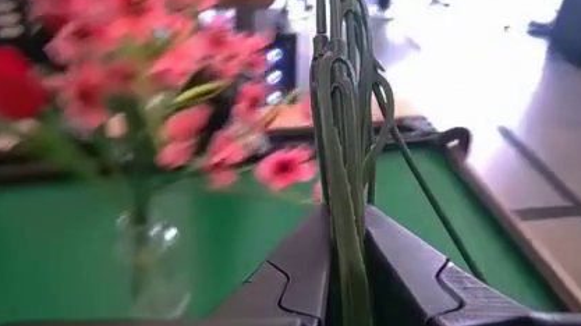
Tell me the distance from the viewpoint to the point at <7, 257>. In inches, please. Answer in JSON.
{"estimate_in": 21.9}
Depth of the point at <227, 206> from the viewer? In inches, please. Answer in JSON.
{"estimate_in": 25.1}
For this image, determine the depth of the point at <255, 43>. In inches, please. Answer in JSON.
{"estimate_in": 11.1}
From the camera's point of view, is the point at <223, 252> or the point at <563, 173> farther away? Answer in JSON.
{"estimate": "point at <563, 173>"}
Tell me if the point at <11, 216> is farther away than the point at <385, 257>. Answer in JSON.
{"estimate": true}
